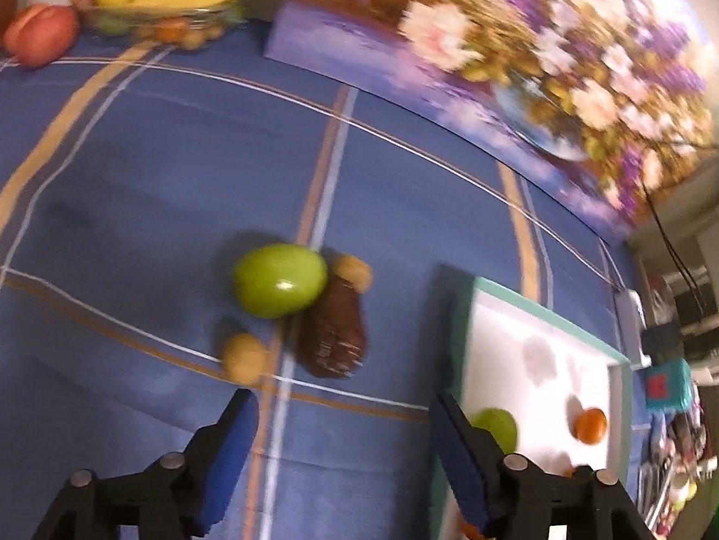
Question: Does the green fruit at (281, 278) measure under 10 centimetres across?
(A) Yes
(B) No
Answer: A

Question: Would the gripper, opening to 2 centimetres, be too small for the dark brown wrinkled fruit at (333, 342)?
(A) Yes
(B) No
Answer: A

Question: camera frame: the location of the green fruit at (281, 278) relative to the dark brown wrinkled fruit at (333, 342), as left/right, up/down, forward/back distances?
(A) right by 2.6 centimetres; down by 3.2 centimetres; back by 0.3 centimetres
(B) right by 2.6 centimetres; up by 3.2 centimetres; back by 0.3 centimetres
(C) left by 2.6 centimetres; down by 3.2 centimetres; back by 0.3 centimetres
(D) left by 2.6 centimetres; up by 3.2 centimetres; back by 0.3 centimetres
Answer: D

